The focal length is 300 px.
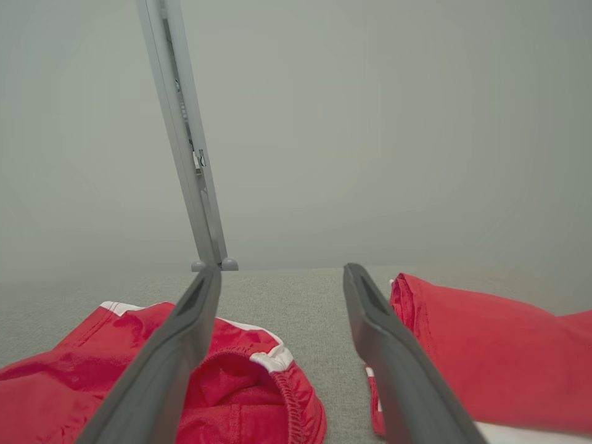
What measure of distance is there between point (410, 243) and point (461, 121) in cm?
26.8

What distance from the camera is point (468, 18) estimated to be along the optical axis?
0.52 m

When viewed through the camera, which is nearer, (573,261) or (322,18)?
(322,18)

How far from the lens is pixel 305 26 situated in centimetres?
54.8

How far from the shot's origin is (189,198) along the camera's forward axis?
0.69 meters

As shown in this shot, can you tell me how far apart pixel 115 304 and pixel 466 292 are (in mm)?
378

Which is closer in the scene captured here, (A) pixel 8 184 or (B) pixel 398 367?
(B) pixel 398 367

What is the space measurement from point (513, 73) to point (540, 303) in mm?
422

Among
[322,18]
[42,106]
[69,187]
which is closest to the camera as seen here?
[322,18]

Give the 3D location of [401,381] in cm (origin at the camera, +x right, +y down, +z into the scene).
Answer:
(2.2, 3.4, 6.6)

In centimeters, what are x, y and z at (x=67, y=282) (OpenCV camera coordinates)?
(-35.6, 9.5, 44.9)

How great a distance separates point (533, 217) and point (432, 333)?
0.55 metres

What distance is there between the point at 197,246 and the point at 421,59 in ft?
2.01

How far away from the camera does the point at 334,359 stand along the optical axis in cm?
26.9

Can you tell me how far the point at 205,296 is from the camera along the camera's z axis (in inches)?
3.53

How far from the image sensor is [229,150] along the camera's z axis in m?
0.65

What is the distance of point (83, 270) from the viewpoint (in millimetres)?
777

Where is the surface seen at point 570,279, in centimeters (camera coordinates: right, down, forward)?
(60.4, 12.6, 69.0)

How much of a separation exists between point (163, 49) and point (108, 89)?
0.474 ft

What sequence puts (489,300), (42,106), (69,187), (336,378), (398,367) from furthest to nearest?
(69,187) > (42,106) > (489,300) > (336,378) > (398,367)

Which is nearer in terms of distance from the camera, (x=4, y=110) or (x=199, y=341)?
(x=199, y=341)

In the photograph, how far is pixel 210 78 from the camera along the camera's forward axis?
59.5 cm

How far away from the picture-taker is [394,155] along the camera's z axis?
623 mm
